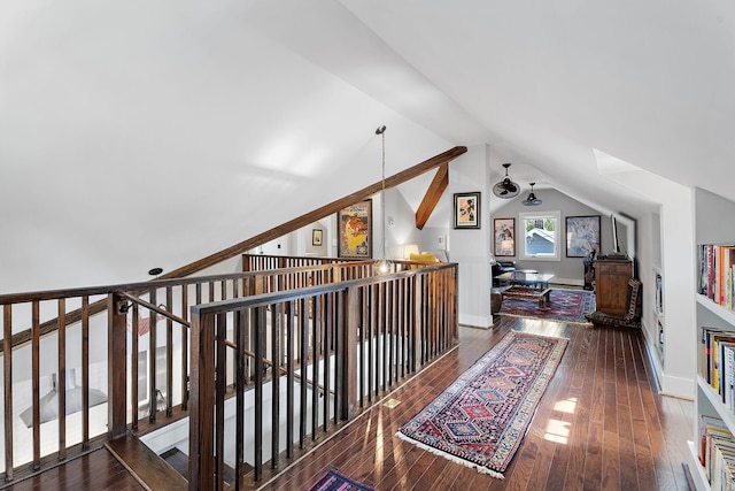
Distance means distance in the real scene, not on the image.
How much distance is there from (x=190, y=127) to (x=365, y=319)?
1922mm

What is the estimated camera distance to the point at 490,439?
2207mm

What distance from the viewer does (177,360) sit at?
20.9ft

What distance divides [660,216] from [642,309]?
2.60 metres

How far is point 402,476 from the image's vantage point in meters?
1.88

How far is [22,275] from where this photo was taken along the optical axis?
3.05 metres

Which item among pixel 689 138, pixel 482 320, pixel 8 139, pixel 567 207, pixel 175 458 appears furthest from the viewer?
pixel 567 207

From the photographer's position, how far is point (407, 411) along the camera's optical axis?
2.57 m

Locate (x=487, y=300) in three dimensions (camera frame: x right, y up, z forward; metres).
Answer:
(1.69, -0.78, 5.03)

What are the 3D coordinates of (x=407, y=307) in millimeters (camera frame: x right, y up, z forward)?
(366, -573, 3303)

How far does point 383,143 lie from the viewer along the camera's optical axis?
420cm

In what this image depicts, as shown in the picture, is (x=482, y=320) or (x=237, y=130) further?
(x=482, y=320)

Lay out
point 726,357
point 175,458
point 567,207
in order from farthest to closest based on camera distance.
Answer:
1. point 567,207
2. point 175,458
3. point 726,357

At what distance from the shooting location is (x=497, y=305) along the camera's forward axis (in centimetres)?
571

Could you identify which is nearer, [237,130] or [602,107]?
[602,107]

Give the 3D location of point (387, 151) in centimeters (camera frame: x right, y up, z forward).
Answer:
(25, 118, 448)

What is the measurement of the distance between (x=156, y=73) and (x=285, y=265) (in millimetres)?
4213

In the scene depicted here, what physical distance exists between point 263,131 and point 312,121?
45 centimetres

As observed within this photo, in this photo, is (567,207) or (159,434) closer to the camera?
(159,434)

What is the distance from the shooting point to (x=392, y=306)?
3.12 meters

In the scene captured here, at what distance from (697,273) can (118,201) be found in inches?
153

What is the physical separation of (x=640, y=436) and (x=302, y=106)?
10.7 ft

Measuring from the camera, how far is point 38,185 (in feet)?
7.82
